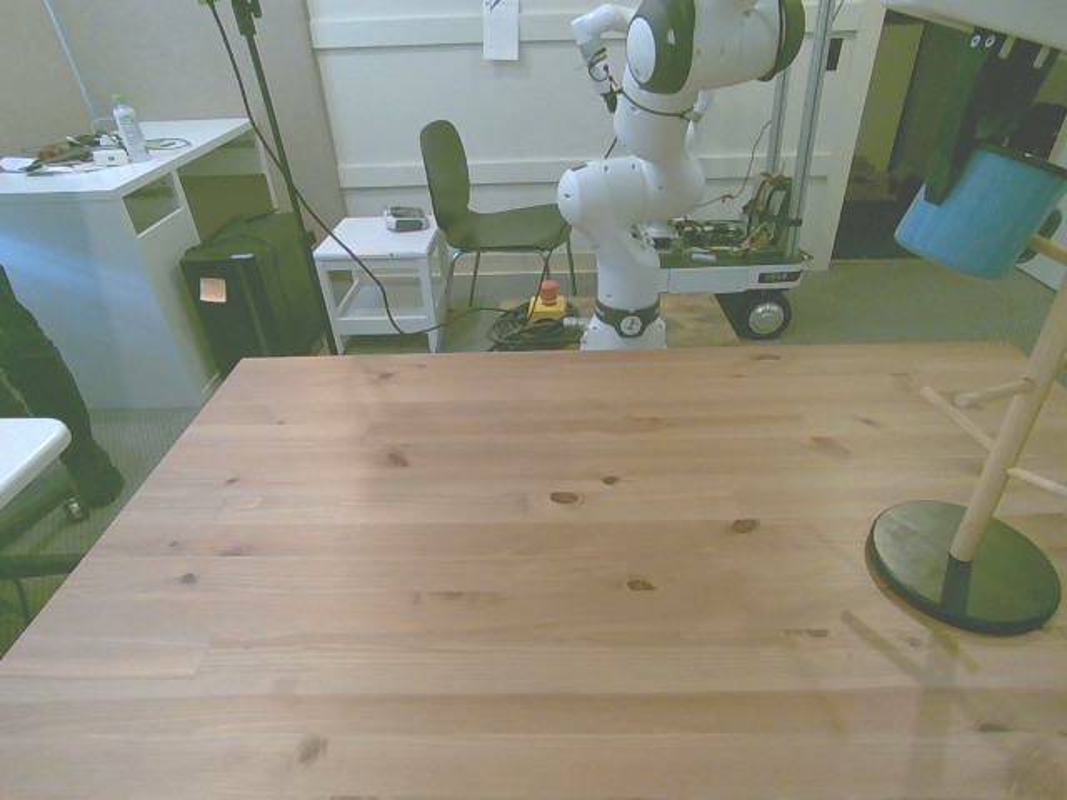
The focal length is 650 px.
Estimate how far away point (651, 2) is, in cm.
72.8
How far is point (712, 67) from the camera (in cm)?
75.2
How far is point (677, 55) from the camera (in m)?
0.731
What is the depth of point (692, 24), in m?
0.715
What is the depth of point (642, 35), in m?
0.739
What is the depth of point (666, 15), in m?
0.715
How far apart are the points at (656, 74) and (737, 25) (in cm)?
10.0
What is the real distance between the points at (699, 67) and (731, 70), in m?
0.043
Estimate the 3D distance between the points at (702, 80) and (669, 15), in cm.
8.7
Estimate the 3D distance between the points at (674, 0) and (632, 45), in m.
0.066
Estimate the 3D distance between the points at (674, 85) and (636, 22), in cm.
8.2
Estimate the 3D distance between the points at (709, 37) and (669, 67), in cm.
5.2
